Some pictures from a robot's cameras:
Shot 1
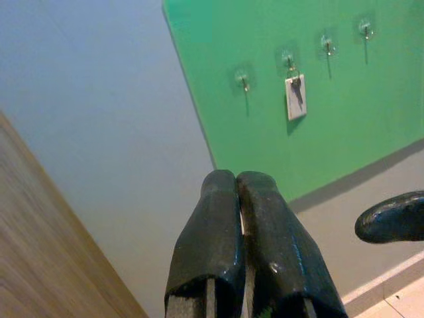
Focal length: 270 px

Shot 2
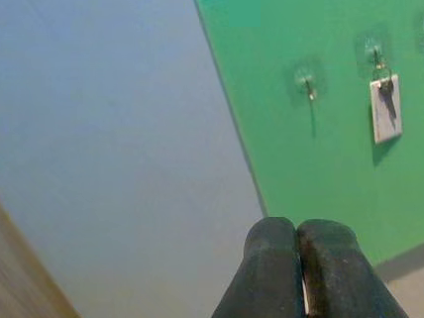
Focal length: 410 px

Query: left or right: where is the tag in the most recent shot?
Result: Right
